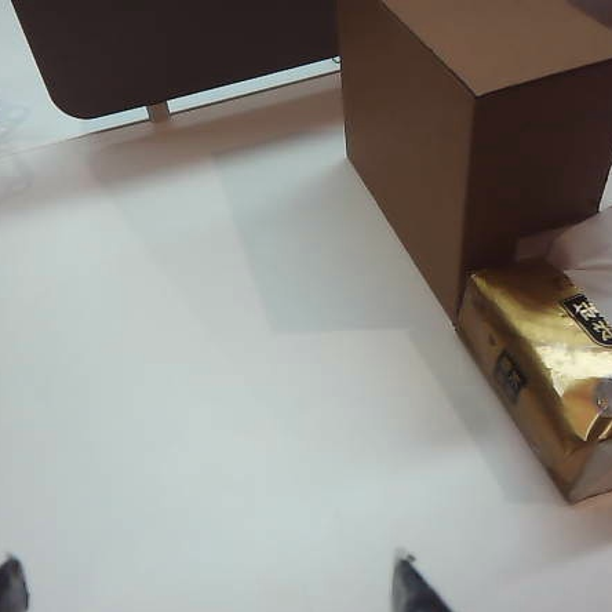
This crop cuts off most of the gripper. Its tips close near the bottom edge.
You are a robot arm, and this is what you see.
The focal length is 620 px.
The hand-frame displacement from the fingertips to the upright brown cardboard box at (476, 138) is 5 in right, 0 in up and 11 in forward.
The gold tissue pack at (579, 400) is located 11 in from the end effector's fingertips.
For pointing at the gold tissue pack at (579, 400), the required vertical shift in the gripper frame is down.
